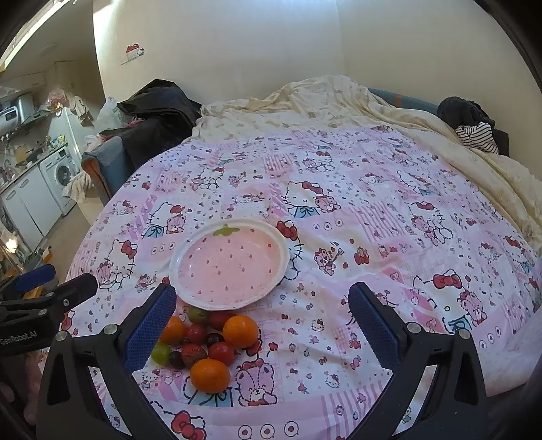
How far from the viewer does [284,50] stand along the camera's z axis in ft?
3.97

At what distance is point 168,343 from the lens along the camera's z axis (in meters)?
0.22

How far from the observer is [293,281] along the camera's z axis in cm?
29.3

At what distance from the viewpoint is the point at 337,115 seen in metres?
1.06

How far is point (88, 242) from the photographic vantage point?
1.210ft

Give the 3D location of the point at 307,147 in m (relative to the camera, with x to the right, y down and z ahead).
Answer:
(0.149, -0.257, 0.652)

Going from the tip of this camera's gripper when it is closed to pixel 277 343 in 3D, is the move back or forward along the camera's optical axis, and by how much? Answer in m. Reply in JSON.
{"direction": "forward", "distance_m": 0.095}

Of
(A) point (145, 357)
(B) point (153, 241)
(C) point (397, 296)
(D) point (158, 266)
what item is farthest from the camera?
(B) point (153, 241)

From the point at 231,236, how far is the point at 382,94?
1336 millimetres

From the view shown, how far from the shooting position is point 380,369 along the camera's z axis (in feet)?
0.54

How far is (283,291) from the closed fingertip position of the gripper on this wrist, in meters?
0.17

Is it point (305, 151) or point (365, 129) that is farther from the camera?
point (365, 129)

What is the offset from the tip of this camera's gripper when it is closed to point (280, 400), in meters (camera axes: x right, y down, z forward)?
(0.017, 0.145, 0.028)

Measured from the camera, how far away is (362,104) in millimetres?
1074

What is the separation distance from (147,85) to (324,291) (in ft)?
5.31

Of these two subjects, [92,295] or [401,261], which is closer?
[92,295]

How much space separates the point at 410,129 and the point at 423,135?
0.11m

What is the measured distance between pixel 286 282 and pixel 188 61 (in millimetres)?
1693

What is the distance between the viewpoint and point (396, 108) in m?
0.81

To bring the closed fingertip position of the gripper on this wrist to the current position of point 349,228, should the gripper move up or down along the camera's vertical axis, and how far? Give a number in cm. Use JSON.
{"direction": "up", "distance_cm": 2.9}

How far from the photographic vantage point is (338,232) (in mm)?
353

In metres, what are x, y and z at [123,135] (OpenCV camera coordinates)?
(-0.513, -0.331, 0.594)

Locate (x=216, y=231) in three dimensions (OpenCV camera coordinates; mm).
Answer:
(-89, 12, 399)

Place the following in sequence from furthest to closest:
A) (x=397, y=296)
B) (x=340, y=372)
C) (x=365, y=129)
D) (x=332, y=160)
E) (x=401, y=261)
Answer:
(x=365, y=129) → (x=332, y=160) → (x=401, y=261) → (x=397, y=296) → (x=340, y=372)

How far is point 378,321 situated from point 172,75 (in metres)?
1.80

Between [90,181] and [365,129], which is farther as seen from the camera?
[365,129]

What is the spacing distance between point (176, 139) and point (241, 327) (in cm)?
116.5
